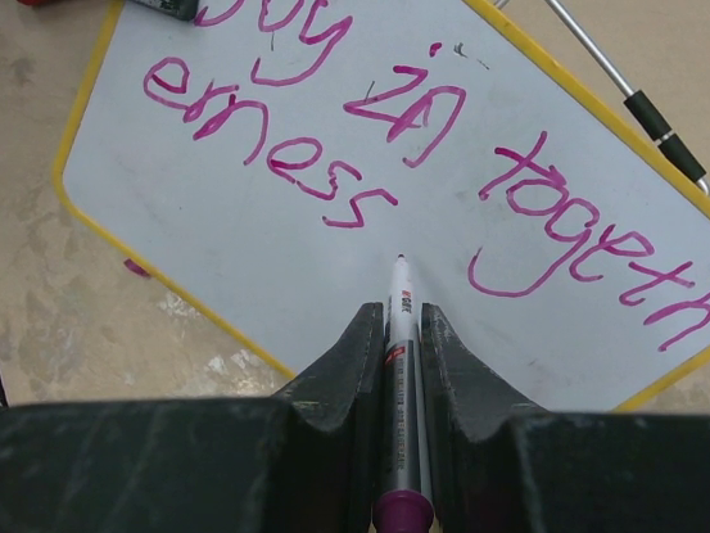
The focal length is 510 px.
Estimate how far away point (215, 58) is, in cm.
21.4
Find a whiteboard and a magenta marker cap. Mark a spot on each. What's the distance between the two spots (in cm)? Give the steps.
Whiteboard: pixel (344, 118), depth ≈ 21.3 cm
Magenta marker cap: pixel (402, 515), depth ≈ 8.0 cm
Offset in the image plane ≈ 10.2 cm
Depth offset = 21.3 − 8.0 = 13.3 cm
Distance = √(offset in the image plane² + depth offset²) = √(10.2² + 13.3²) = 16.8 cm
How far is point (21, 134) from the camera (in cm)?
34.7
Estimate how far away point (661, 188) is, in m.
0.197
